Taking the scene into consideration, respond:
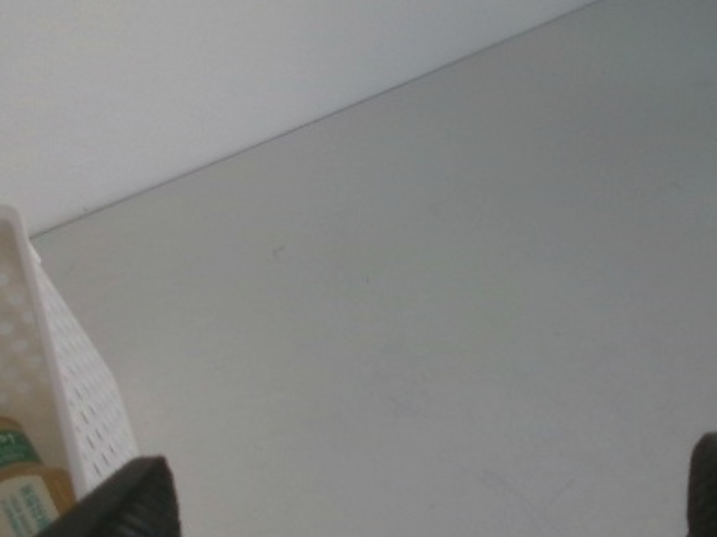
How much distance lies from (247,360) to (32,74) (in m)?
0.241

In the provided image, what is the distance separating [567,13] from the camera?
69.6 centimetres

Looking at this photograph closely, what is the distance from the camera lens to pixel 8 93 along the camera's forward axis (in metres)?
0.585

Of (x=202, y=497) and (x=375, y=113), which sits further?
(x=375, y=113)

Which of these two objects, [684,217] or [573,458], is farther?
[684,217]

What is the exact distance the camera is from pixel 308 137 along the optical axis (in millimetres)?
670

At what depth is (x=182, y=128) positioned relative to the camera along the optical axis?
65.2cm

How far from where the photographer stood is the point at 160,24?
591 mm

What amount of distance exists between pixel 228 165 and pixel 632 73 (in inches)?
12.51

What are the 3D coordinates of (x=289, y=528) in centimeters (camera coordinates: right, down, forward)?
(-3.7, 14.2, 45.9)

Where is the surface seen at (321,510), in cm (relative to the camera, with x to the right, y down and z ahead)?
(-2.0, 13.3, 46.2)

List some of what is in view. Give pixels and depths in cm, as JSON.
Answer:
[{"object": "pale-yellow bottle", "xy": [6, 506], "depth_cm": 41.6}]

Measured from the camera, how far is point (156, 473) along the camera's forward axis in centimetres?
11.0

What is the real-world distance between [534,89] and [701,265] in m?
0.208

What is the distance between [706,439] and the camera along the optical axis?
0.111 metres

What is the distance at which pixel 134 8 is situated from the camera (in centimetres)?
57.6

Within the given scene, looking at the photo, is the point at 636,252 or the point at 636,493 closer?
the point at 636,493

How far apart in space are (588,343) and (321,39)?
311 mm
